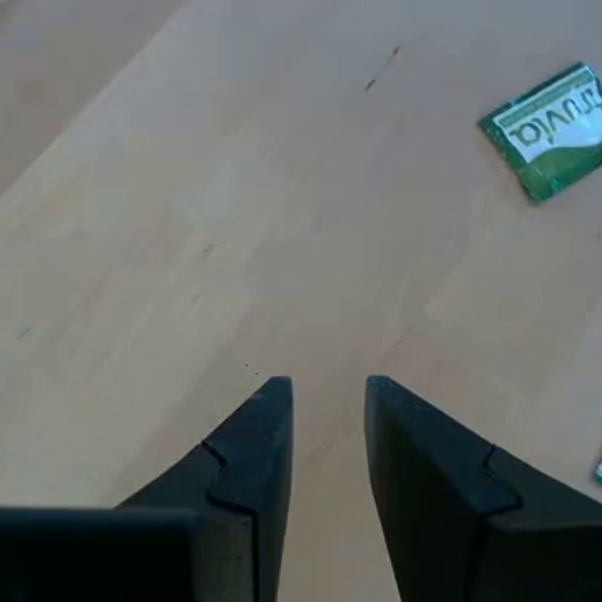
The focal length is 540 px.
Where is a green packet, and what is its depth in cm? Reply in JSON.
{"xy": [556, 131], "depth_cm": 20.3}
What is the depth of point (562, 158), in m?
0.20
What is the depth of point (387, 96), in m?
0.20
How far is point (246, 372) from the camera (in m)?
0.18
